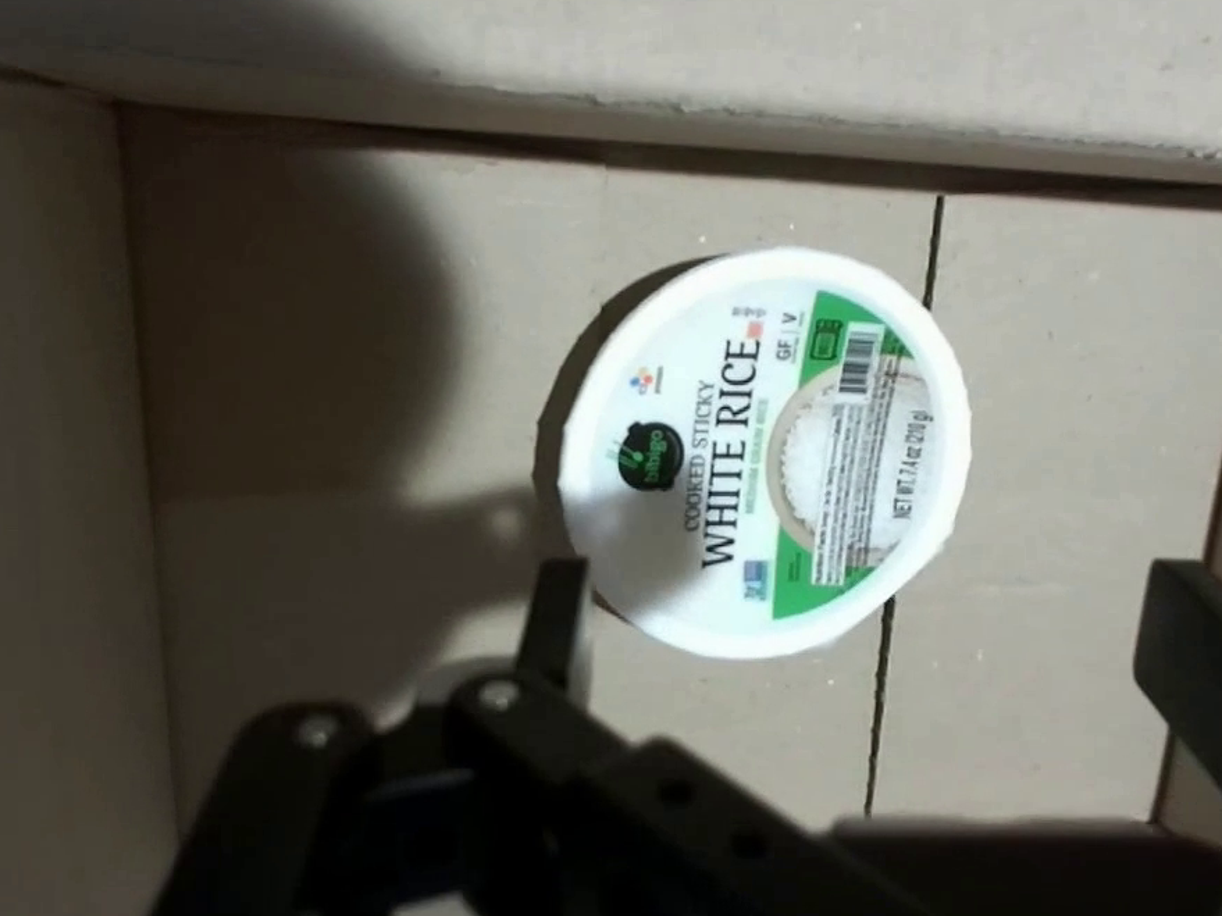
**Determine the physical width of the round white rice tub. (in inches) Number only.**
5.7

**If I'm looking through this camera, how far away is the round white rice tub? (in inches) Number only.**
13.1

